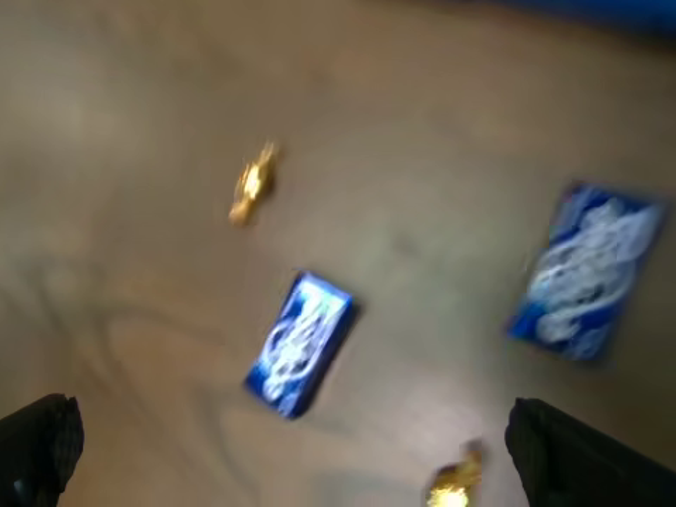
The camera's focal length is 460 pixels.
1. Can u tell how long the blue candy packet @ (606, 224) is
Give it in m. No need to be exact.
0.07
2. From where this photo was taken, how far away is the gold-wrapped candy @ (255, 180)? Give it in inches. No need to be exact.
11
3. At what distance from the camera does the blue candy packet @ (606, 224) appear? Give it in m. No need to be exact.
0.20
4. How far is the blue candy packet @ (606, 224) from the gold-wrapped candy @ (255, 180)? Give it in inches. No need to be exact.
7
